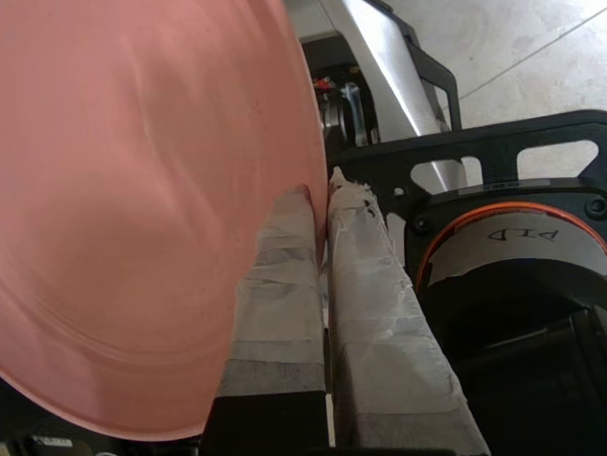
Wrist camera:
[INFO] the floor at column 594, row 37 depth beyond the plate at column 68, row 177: 67 cm
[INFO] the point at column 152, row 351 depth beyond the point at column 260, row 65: 6 cm
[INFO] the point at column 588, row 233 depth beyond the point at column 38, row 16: 10 cm
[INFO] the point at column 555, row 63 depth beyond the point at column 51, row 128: 71 cm
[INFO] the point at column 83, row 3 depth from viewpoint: 16 cm
